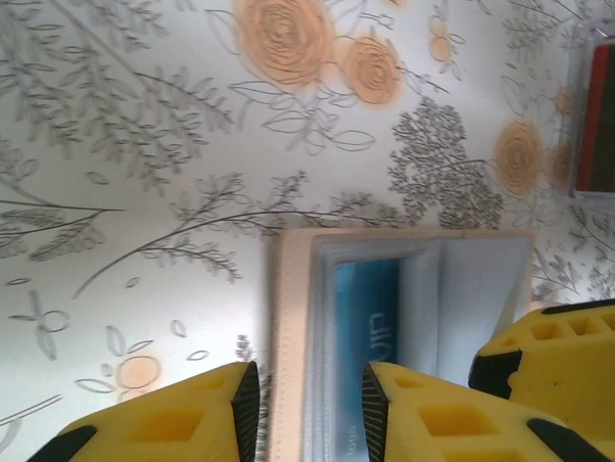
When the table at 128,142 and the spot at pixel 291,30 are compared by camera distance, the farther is the spot at pixel 291,30.
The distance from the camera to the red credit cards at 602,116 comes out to 227 mm.
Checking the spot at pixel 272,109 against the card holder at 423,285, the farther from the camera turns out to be the card holder at 423,285.
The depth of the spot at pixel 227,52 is 136 mm.
